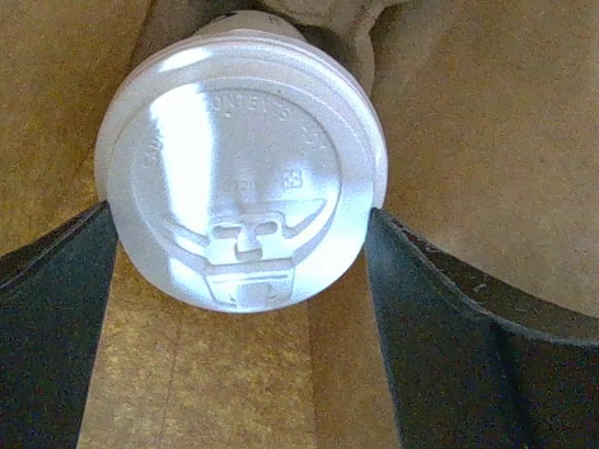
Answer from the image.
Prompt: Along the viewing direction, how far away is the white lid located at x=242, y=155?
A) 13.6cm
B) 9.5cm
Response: A) 13.6cm

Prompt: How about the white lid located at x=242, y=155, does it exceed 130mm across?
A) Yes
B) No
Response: B) No

